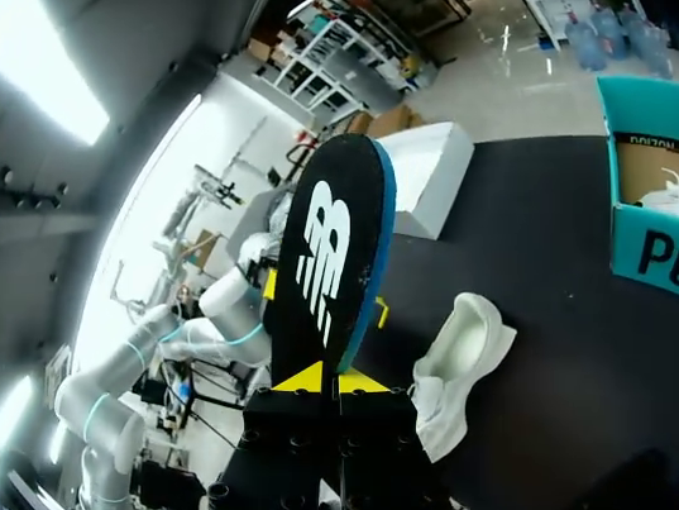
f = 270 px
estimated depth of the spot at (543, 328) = 0.3 m
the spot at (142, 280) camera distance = 3.8 m
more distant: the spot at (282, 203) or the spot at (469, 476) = the spot at (282, 203)
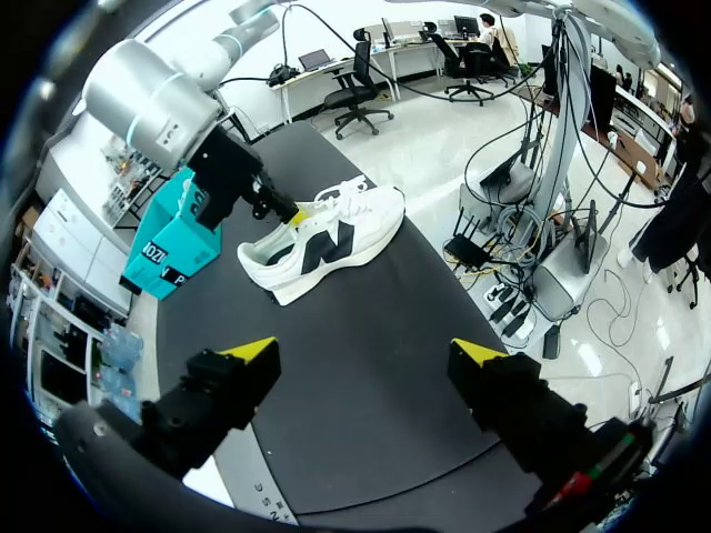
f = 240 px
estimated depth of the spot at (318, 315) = 0.4 m
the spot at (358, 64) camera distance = 1.7 m
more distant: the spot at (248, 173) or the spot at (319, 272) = the spot at (319, 272)
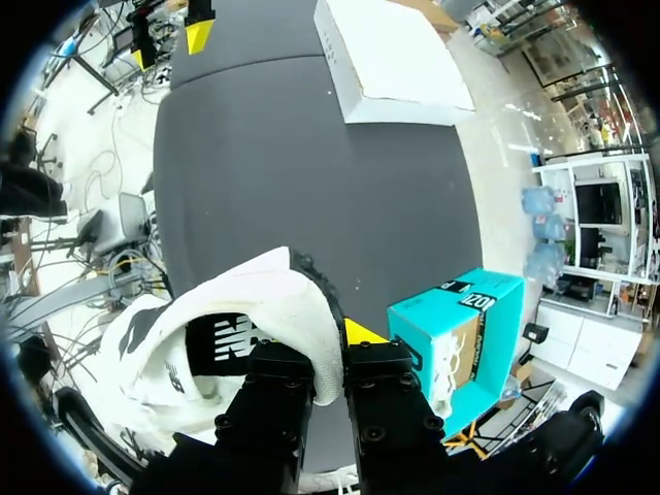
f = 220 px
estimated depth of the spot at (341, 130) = 0.4 m
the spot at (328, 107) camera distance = 0.4 m
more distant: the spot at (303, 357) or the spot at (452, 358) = the spot at (452, 358)
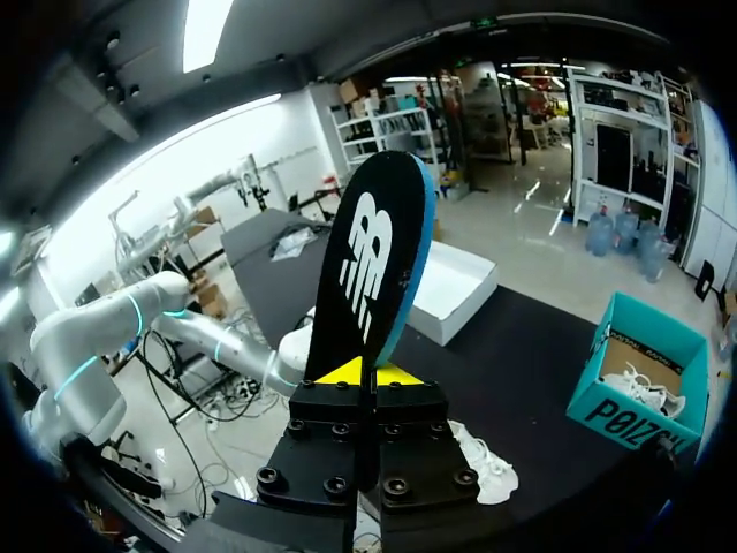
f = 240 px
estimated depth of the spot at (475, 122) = 4.6 m
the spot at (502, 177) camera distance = 3.7 m
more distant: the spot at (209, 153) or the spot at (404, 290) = the spot at (209, 153)
